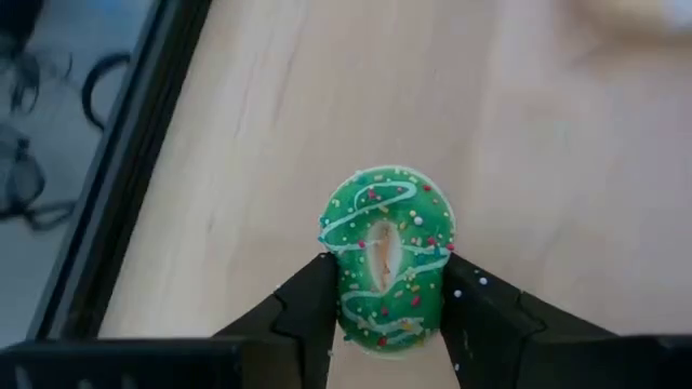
- Distance from camera: which is greater, the spot at column 508, row 210 or the spot at column 36, row 102?
- The spot at column 36, row 102
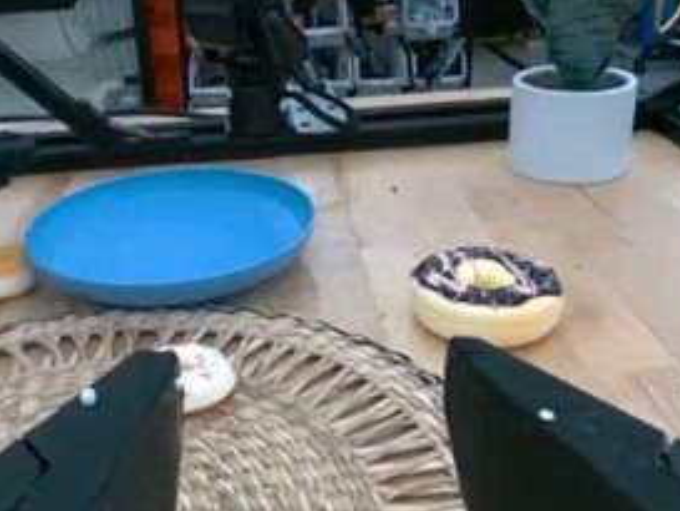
- Distance from camera: which is greater, the spot at column 305, row 405 or the spot at column 412, row 327?
- The spot at column 412, row 327
